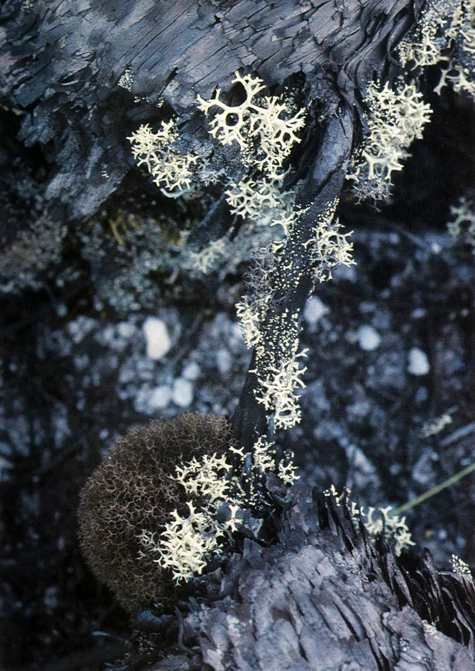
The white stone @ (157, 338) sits 27 cm from the camera.
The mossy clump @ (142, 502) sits 20 cm from the camera.
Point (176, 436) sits 21 cm from the camera.
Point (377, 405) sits 27 cm from the camera.
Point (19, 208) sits 25 cm from the camera.
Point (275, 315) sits 21 cm from the camera.
